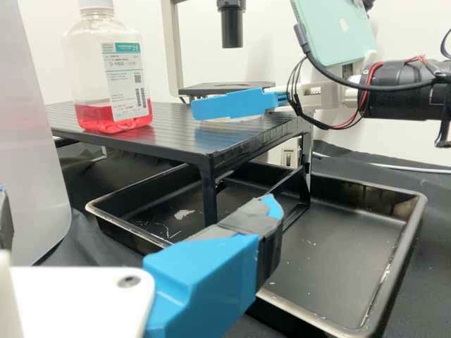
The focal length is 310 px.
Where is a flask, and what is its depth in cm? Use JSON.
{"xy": [108, 70], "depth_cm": 35.6}
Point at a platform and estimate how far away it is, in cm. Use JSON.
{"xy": [170, 130], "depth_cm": 37.0}
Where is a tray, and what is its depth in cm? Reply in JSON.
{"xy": [351, 246], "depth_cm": 38.5}
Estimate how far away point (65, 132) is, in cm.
41.0
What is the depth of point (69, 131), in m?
0.403
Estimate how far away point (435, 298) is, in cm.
30.5
